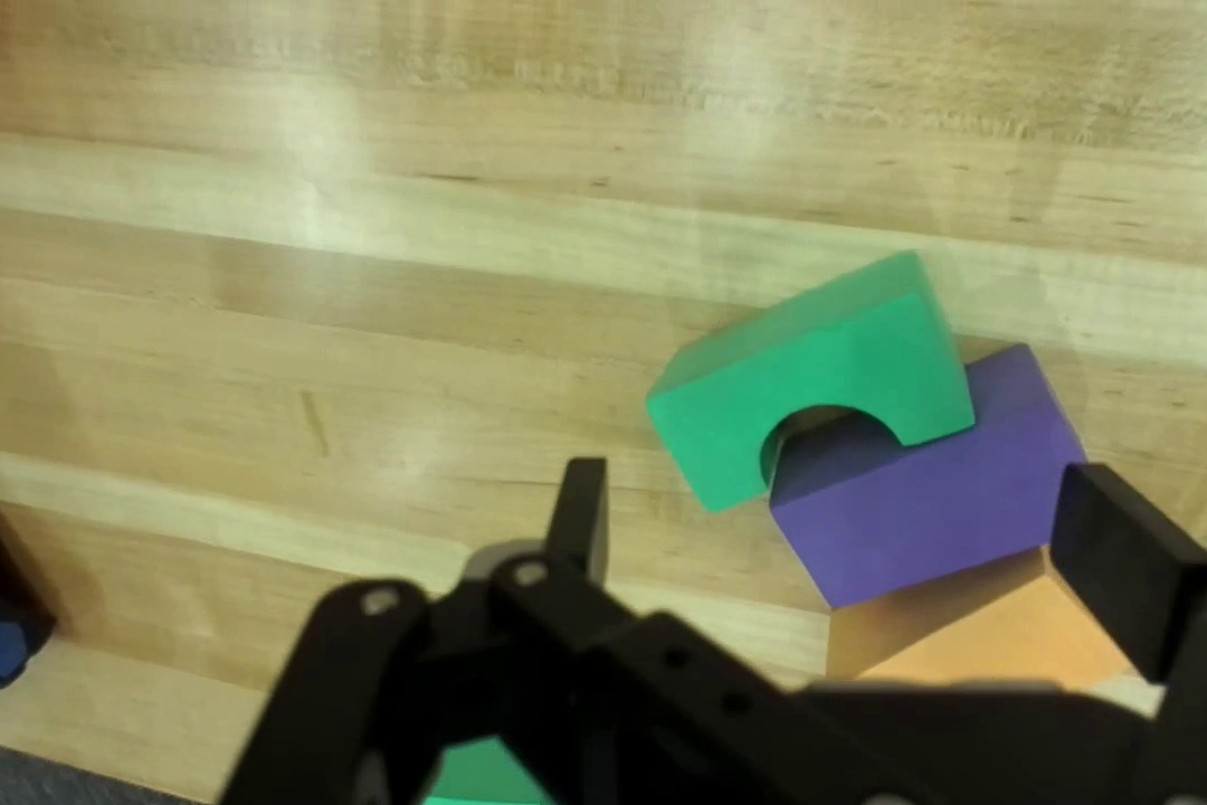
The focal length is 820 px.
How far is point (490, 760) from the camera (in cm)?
31.8
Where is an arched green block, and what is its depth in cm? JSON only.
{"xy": [848, 348], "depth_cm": 19.4}
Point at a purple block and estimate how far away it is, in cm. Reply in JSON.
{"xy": [893, 515], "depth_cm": 20.7}
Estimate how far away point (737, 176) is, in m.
0.220
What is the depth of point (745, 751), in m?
0.075
